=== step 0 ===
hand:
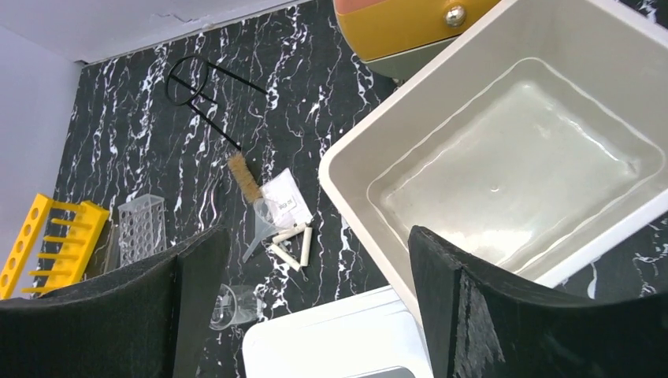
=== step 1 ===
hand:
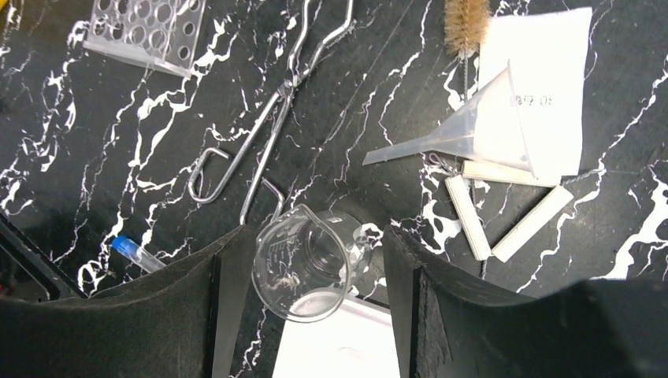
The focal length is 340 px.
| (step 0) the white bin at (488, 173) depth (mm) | 416 |
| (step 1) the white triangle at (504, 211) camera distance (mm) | 214 |
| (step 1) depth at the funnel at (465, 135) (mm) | 200 |
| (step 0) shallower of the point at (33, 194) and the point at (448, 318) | point at (448, 318) |
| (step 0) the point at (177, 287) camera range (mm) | 100 |
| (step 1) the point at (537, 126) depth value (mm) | 204 |
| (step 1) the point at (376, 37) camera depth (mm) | 232 |
